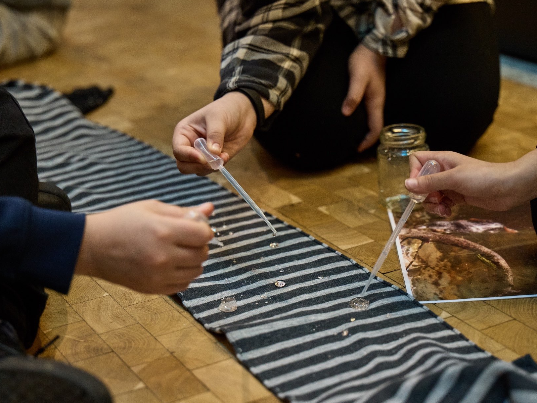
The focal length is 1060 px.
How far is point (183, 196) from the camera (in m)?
1.326
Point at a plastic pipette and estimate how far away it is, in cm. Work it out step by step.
Location: (406, 214)
Opposite edges: (362, 295), (434, 161)
Span in pixels = sqrt((434 - 362)**2 + (295 - 161)**2) = 152 px
Real span ~ 15.7 cm
Distance from the camera = focal length * real span / span in pixels = 1060 * 15.7 / 152 = 109.5 cm
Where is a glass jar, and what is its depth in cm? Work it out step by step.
Location: (397, 162)
Opposite edges: (389, 207), (404, 123)
Span in pixels = sqrt((404 - 389)**2 + (207 - 123)**2) = 85 px
Real span ~ 10.5 cm
Distance from the camera = focal length * real span / span in pixels = 1060 * 10.5 / 85 = 130.9 cm
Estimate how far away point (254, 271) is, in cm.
115.0
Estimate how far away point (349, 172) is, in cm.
140.1
